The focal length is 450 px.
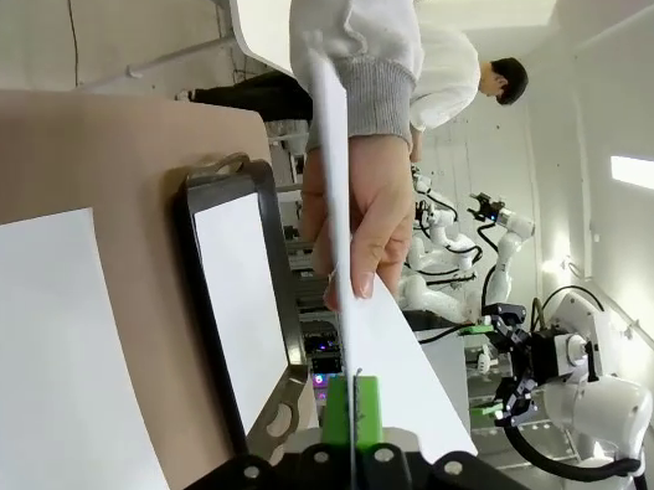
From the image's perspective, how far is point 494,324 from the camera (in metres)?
0.512

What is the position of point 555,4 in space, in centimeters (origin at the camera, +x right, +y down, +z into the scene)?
(218.0, -236.0, 349.6)

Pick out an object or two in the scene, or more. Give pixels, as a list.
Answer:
- sheet [333,150]

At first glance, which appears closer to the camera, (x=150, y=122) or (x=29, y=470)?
(x=29, y=470)

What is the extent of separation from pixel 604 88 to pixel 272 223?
3.530 meters

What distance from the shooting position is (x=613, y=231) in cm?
323.3

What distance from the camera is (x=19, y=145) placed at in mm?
257

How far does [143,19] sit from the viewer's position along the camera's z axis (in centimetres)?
185.4

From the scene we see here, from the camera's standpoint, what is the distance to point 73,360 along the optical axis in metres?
0.292

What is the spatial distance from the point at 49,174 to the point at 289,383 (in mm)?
557

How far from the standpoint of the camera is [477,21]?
12.257ft

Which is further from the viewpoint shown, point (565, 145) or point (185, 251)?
point (565, 145)

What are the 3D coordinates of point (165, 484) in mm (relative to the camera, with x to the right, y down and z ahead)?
(-158, 230, 370)

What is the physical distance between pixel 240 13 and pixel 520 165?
15.985ft

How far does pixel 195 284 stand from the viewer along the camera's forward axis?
0.470m

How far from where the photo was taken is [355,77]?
0.285m

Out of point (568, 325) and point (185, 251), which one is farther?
point (568, 325)

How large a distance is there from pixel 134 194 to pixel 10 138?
0.154 meters
